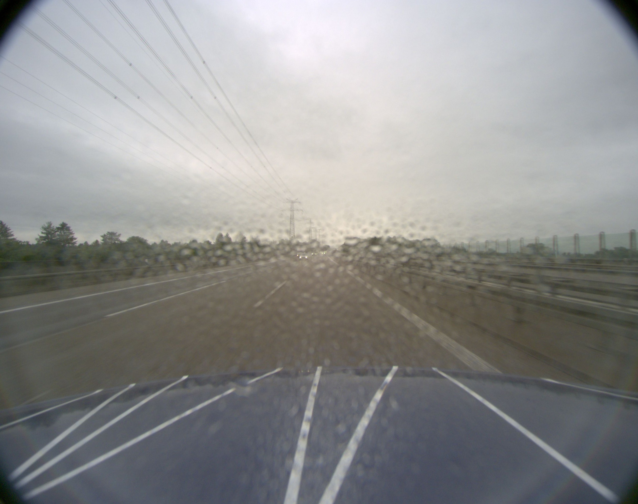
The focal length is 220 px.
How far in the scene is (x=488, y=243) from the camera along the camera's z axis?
34.3 m

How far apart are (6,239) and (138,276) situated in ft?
367

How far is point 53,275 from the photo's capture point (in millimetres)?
11796

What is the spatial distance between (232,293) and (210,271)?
48.6ft

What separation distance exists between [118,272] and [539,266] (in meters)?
40.8

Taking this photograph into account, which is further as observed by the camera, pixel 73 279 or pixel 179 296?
pixel 73 279

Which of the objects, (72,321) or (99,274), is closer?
(72,321)

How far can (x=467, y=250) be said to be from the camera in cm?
3938

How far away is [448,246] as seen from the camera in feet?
148

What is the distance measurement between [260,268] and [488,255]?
3356 centimetres

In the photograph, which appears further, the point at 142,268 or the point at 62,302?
the point at 142,268

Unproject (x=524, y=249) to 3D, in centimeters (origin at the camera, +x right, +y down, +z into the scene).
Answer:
(2588, -65, 2840)

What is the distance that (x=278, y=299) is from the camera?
8004mm

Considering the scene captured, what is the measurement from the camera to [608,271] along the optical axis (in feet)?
64.7

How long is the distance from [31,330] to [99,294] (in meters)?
5.75

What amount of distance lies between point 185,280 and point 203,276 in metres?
1.70

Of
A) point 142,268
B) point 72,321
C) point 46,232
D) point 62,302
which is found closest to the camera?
point 72,321

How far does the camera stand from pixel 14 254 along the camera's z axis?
7810 cm

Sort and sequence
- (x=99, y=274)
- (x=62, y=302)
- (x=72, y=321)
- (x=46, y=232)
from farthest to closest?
(x=46, y=232) → (x=99, y=274) → (x=62, y=302) → (x=72, y=321)

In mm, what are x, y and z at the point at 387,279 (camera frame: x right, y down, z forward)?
(3551, 1330, 11906)

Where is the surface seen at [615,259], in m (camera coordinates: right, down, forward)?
(25.49, 0.42, 19.33)

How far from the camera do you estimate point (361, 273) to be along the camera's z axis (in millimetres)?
16430

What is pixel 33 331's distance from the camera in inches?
205
